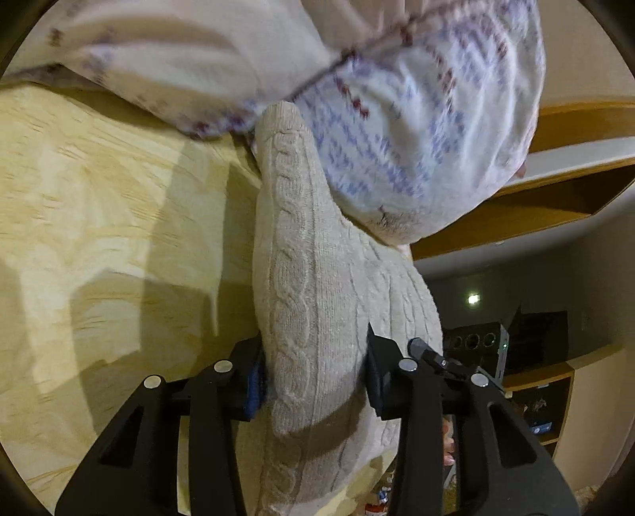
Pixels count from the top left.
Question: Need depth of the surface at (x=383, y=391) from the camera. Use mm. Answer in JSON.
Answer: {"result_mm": 68}

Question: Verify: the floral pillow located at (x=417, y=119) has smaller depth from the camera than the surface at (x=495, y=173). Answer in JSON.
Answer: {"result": true}

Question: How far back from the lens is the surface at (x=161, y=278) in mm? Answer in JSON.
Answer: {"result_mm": 120}

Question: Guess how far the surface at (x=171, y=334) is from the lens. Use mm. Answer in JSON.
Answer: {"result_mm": 118}

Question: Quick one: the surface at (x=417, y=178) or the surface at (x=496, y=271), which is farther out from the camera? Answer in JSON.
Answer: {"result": "surface at (x=496, y=271)"}

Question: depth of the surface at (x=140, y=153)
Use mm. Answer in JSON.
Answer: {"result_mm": 114}

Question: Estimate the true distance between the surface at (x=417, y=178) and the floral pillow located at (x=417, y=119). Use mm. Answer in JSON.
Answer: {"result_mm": 73}

